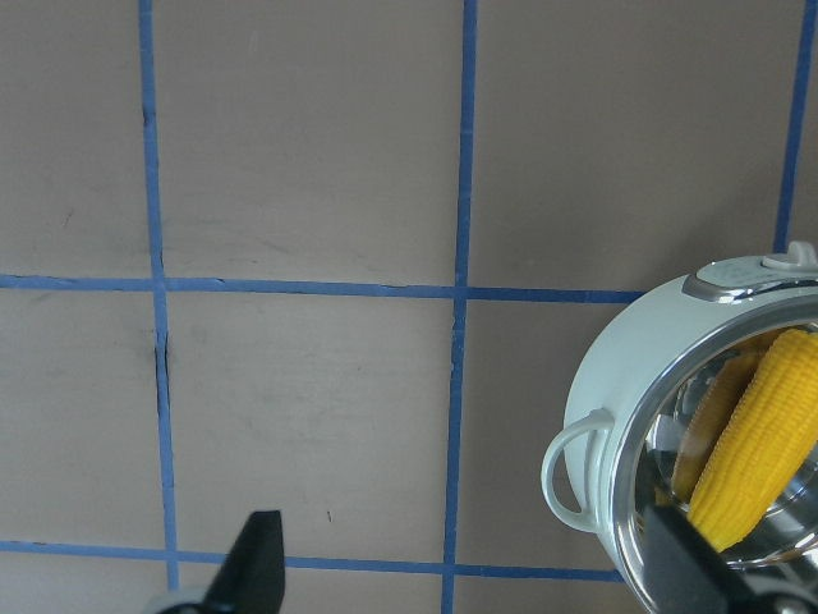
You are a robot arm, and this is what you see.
### If the gripper moves 0.1 m in the direction it points, is it still short of the corn at (717,406), or not?
[a] No
[b] Yes
b

### quick check: the corn at (717,406) left or right of the tool tip
[a] right
[b] left
a

